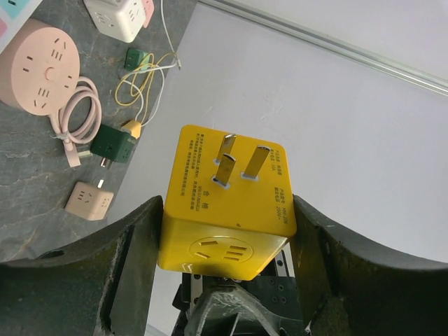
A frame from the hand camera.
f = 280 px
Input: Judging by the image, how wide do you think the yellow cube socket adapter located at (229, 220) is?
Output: 57 mm
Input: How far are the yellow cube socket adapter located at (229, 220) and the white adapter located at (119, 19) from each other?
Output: 357 mm
